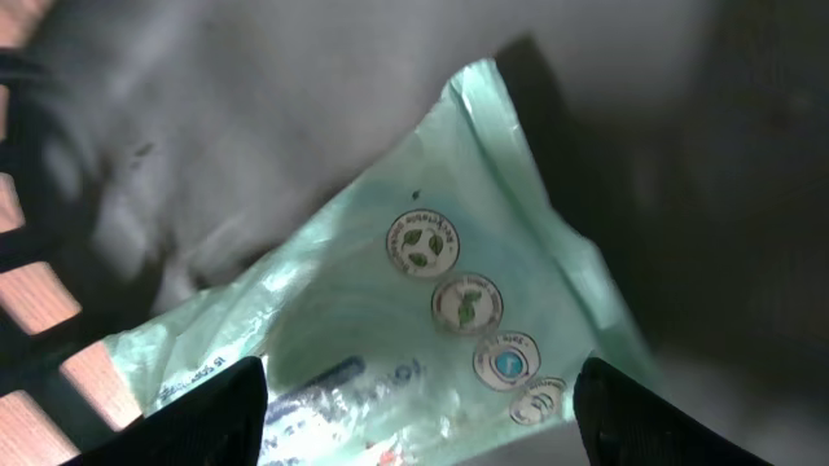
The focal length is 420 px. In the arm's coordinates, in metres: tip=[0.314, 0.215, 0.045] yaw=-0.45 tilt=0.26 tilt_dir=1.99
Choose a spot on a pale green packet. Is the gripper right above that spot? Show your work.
Pale green packet: pixel (424, 316)
Going straight down, the gripper lands at: (418, 370)
Error right in the image ≈ 0.001 m
Error up in the image ≈ 0.013 m
Image right, in the arm's axes = (cos(yaw), sin(yaw)) = (cos(-0.45), sin(-0.45)) = (0.900, -0.435)
Image up, in the arm's axes = (-sin(yaw), cos(yaw)) = (0.435, 0.900)
Move = error right × image right + error up × image up = 0.001 × (0.900, -0.435) + 0.013 × (0.435, 0.900) = (0.007, 0.011) m
Goal = tip + move = (0.314, 0.215) + (0.007, 0.011) = (0.321, 0.226) m
Distance to move = √(0.007² + 0.011²) = 0.013 m
Lined up (within 0.02 m)? 0.013 < 0.02, so yes
